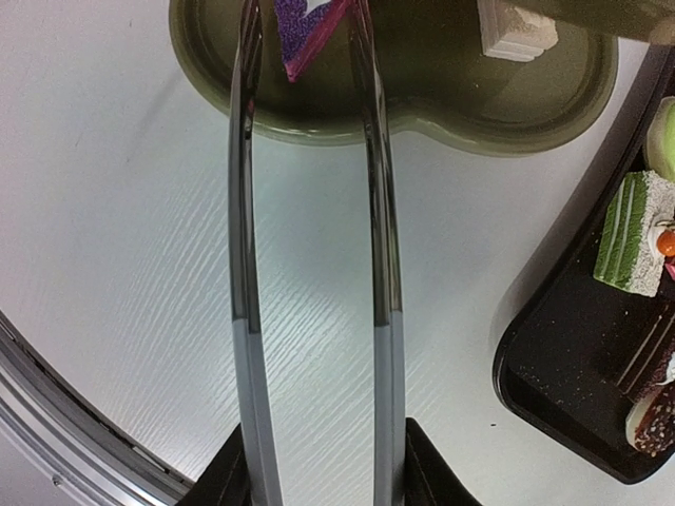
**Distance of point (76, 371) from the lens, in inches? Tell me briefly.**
The camera is separated from point (76, 371) by 8.1 inches.

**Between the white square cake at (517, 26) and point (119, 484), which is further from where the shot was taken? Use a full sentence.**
Ranking point (119, 484) and the white square cake at (517, 26) by depth, the farther comes out as point (119, 484).

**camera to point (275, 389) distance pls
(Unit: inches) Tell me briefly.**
Along the camera's viewing axis, point (275, 389) is 7.8 inches out.

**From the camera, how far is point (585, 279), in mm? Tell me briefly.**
The depth of point (585, 279) is 178 millimetres.

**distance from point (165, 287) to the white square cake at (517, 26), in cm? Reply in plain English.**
Straight-line distance, point (165, 287) to the white square cake at (517, 26): 22.5 centimetres.

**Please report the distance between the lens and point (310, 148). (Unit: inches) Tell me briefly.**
Measured from the camera, point (310, 148) is 6.8 inches away.

